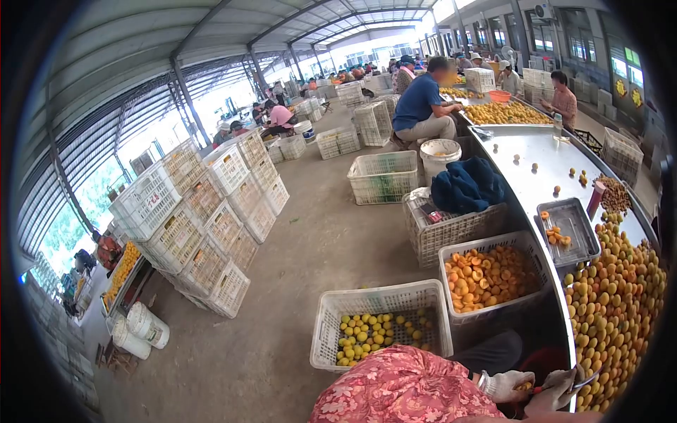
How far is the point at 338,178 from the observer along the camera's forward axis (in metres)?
2.097

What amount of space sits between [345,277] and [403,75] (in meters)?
2.583

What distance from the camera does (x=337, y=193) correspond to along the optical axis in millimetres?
1939

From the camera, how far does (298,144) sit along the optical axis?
290.9cm

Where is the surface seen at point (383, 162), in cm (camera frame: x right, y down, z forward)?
(30.9, -41.0, 179.6)

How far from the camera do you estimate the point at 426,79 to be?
1427 millimetres

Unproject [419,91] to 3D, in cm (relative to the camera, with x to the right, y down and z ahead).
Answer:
(58.9, -98.0, 150.2)

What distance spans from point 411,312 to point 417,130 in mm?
1389

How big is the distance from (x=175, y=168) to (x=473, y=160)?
1661 mm

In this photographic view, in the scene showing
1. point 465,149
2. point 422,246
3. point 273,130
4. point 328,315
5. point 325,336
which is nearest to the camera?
point 325,336

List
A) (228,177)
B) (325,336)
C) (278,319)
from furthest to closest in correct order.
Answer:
(228,177) → (278,319) → (325,336)

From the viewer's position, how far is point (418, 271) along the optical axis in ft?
3.691

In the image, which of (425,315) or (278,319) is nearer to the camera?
(425,315)

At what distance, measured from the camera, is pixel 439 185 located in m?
1.011

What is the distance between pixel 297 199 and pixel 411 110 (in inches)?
53.09

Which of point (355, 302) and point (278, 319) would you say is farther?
point (278, 319)

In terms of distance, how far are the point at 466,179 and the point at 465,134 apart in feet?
3.982

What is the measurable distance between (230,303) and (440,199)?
1413 mm

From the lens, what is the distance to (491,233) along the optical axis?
39.45 inches

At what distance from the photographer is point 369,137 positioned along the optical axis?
245.7 centimetres

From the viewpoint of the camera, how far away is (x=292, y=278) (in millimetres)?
1374

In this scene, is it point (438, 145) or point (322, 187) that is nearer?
point (438, 145)

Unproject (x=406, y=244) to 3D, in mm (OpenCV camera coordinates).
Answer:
(366, 206, 1289)
